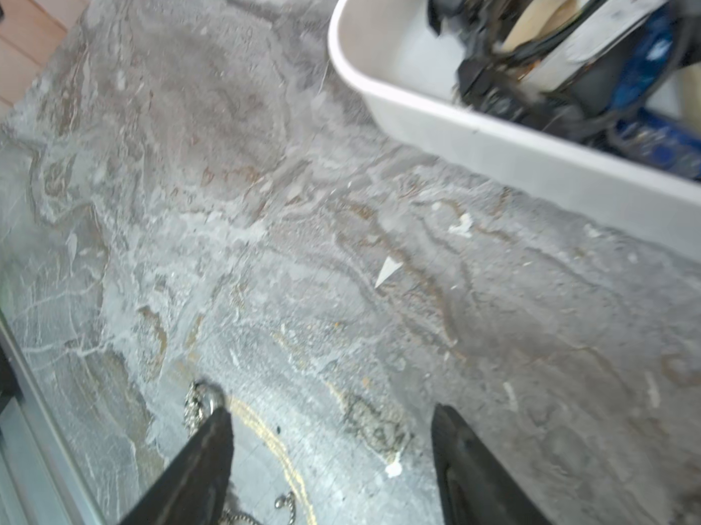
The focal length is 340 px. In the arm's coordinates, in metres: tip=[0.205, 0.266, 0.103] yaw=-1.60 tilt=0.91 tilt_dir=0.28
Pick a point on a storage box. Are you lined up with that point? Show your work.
Storage box: at (552, 172)
Where the gripper would land, going straight down: (402, 406)
Gap right in the picture ≈ 0.077 m
Gap up in the picture ≈ 0.085 m
Picture right, in the arm's axes = (cos(yaw), sin(yaw)) = (cos(-1.60), sin(-1.60)) = (-0.029, -1.000)
Picture up, in the arm's axes = (-sin(yaw), cos(yaw)) = (1.000, -0.029)
Move = gap right · picture right + gap up · picture up = 0.077 · (-0.029, -1.000) + 0.085 · (1.000, -0.029) = (0.083, -0.079) m
Target = tip + move = (0.205, 0.266) + (0.083, -0.079) = (0.288, 0.187) m
Length of the move = √(0.083² + (-0.079)²) = 0.115 m
Lined up (within 0.02 m)? 0.115 ≥ 0.02, so no
